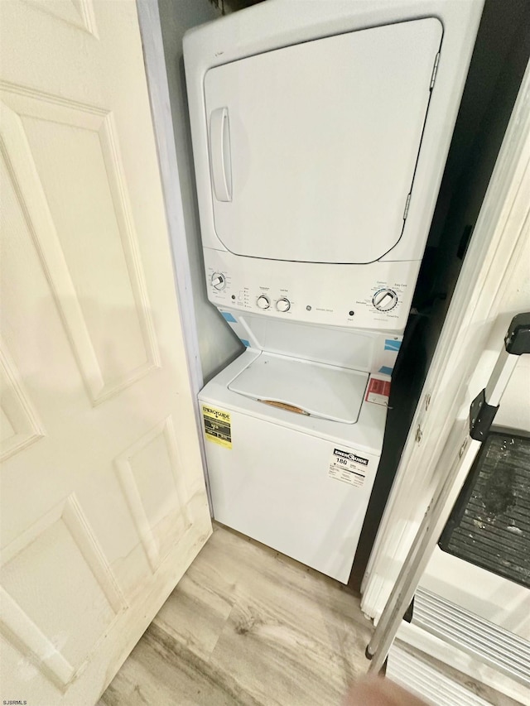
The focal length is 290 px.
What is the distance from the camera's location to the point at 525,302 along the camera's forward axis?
20.5 inches

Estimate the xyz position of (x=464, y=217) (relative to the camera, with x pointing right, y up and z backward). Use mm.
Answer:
(684, 466, -1005)

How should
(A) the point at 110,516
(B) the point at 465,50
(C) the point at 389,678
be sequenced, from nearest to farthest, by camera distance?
(B) the point at 465,50 → (A) the point at 110,516 → (C) the point at 389,678

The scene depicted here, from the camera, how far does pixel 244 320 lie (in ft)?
3.78

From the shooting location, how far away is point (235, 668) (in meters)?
1.04

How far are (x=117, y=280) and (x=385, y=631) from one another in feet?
4.12

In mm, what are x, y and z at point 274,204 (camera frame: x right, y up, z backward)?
(27, 418, -825)

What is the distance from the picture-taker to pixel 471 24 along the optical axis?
1.86 feet

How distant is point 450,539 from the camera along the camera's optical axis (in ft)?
2.10

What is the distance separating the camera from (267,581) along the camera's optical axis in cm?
127

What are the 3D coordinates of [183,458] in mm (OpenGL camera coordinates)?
(-311, -404, -1115)

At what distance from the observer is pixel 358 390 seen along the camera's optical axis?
1.08 meters

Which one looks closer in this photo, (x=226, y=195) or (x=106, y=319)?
(x=106, y=319)

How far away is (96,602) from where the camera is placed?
2.80ft

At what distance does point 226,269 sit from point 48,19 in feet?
2.01

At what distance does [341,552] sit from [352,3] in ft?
5.12

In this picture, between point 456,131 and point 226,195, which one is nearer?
point 226,195

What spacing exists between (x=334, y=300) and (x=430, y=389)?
35 cm

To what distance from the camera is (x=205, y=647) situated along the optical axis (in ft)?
3.56

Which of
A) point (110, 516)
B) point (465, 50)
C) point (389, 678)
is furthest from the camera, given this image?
point (389, 678)

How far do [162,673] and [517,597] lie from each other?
1.17 metres

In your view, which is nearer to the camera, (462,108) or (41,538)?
(41,538)

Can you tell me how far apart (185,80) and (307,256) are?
2.27 ft
